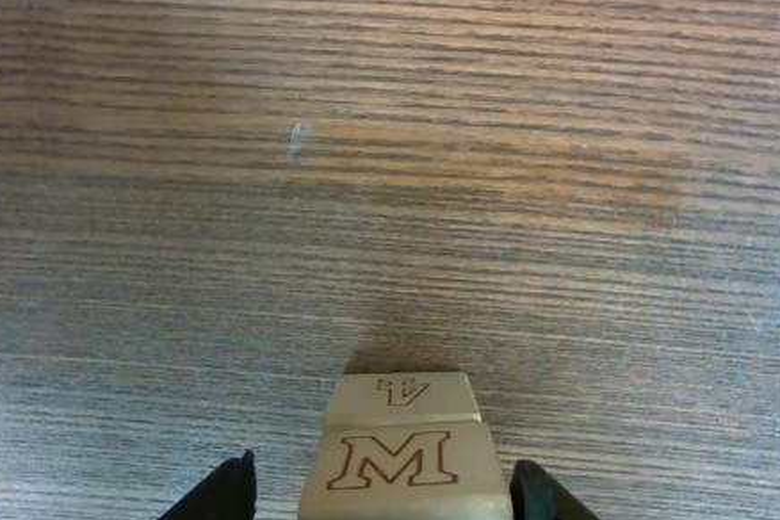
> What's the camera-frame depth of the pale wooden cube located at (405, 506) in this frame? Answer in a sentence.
I'd estimate 7.5 centimetres.
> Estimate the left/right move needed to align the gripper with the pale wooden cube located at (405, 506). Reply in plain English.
0.3 centimetres to the right to line up with the pale wooden cube located at (405, 506).
